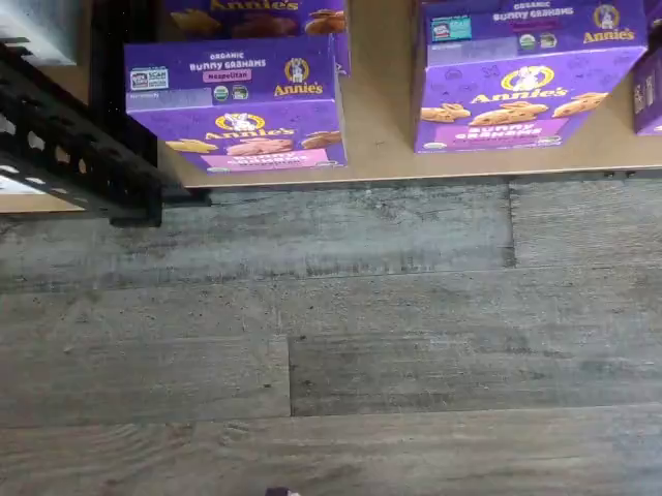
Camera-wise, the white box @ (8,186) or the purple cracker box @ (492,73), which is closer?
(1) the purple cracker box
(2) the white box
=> (1) the purple cracker box
